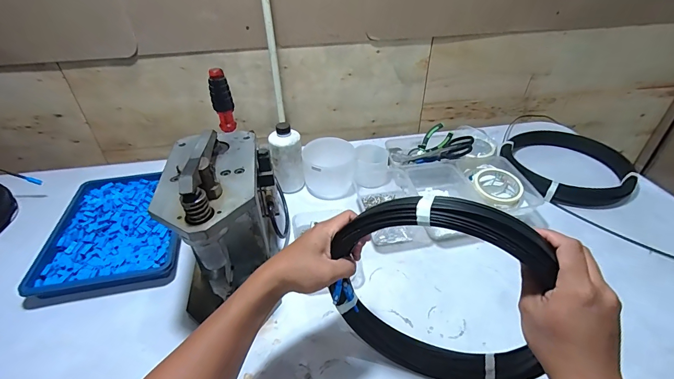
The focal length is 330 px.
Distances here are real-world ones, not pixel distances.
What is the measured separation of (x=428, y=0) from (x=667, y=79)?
968 mm

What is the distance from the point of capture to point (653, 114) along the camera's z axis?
1.253 metres

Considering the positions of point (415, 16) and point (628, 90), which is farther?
point (628, 90)

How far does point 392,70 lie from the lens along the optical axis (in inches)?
39.45

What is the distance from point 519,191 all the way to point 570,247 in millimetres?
408

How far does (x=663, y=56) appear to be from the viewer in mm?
1106

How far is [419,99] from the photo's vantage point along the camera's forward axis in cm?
107.7

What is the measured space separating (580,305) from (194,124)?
3.171ft

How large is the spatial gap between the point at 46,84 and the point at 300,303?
85.3 cm

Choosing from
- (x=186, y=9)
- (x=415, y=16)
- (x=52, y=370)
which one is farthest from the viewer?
(x=415, y=16)

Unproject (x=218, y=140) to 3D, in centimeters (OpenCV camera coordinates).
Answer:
(-19.5, -8.0, 54.9)

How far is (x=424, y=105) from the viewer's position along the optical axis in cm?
109.4

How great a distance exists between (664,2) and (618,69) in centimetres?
20.9

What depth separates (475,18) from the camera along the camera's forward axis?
94.9 centimetres

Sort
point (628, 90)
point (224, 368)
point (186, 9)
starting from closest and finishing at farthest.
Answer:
1. point (224, 368)
2. point (186, 9)
3. point (628, 90)

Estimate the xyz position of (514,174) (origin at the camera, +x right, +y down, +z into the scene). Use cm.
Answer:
(37.9, -3.2, 71.1)

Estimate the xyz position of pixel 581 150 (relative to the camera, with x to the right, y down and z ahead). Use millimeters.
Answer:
(631, -100, 859)

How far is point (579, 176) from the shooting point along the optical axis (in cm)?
78.4

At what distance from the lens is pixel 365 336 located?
468mm

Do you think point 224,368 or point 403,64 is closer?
point 224,368

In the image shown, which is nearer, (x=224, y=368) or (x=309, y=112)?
(x=224, y=368)

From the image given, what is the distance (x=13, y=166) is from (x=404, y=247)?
113.0 cm

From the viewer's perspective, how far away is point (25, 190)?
2.598 ft
